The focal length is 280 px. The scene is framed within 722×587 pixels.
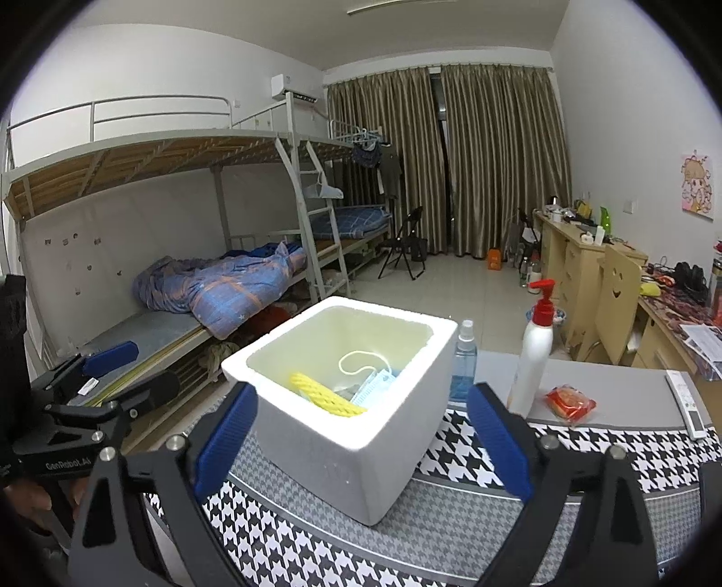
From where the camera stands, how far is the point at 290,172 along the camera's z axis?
5.408ft

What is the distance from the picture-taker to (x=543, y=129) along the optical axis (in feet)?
7.79

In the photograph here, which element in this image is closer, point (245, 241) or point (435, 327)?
point (435, 327)

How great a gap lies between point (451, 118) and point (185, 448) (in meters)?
3.93

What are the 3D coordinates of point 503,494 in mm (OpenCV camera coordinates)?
(159, 210, 227)

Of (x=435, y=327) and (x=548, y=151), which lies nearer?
(x=435, y=327)

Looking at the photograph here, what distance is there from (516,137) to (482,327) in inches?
102.98

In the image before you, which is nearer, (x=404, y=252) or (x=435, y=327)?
(x=435, y=327)

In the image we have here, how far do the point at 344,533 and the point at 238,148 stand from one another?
224.9 centimetres

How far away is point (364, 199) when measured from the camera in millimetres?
3852

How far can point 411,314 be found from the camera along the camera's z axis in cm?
29.8

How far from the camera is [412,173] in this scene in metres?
3.40

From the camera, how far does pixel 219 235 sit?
2.32 meters

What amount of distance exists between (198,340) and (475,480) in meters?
1.40

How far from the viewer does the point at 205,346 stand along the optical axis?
63.66 inches

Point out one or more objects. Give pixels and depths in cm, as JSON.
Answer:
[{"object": "white foam box", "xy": [356, 444], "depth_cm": 15.4}, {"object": "yellow knobbly strip", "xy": [325, 396], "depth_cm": 27.0}, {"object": "pale blue pleated face mask", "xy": [372, 392], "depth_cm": 32.5}]

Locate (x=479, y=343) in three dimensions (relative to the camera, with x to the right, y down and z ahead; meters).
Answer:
(0.807, 0.246, 1.755)

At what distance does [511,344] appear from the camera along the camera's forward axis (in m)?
1.68
